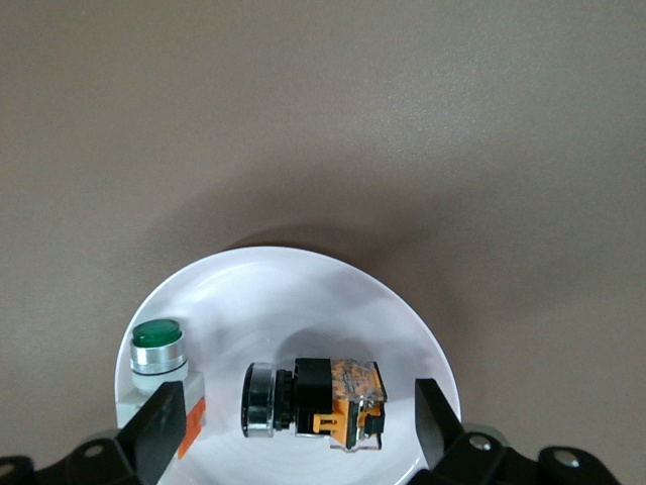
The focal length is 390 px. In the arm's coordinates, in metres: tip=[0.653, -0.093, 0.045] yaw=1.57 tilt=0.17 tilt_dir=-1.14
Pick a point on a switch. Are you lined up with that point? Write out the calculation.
Switch: pixel (314, 399)
Going straight down, the gripper lands at: (318, 337)
Offset right in the image ≈ 0.003 m
Offset up in the image ≈ -0.014 m
Image right, in the arm's axes = (cos(yaw), sin(yaw)) = (cos(1.57), sin(1.57)) = (0.001, 1.000)
Image up, in the arm's axes = (-sin(yaw), cos(yaw)) = (-1.000, 0.001)
Move = offset right × image right + offset up × image up = 0.003 × (0.001, 1.000) + (-0.014) × (-1.000, 0.001) = (0.014, 0.003) m
Goal = tip + move = (0.653, -0.093) + (0.014, 0.003) = (0.667, -0.090) m
Length of the move = √(0.014² + 0.003²) = 0.014 m
Lined up (within 0.02 m)? 0.014 < 0.02, so yes
